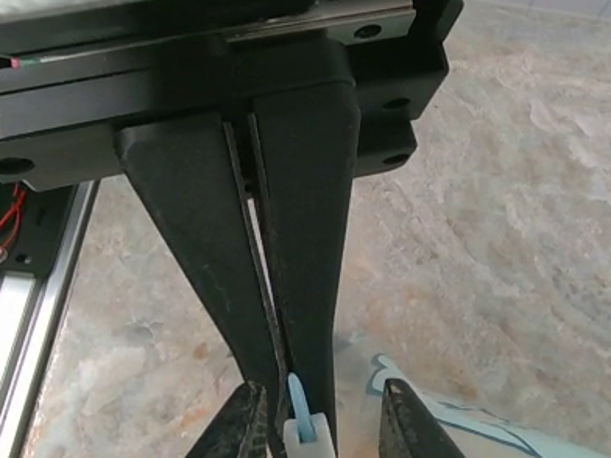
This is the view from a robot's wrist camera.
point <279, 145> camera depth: 112 millimetres
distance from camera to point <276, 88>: 111 millimetres
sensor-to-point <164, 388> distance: 403 millimetres
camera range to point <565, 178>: 526 millimetres
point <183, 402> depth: 400 millimetres
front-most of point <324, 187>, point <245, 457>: point <245, 457>
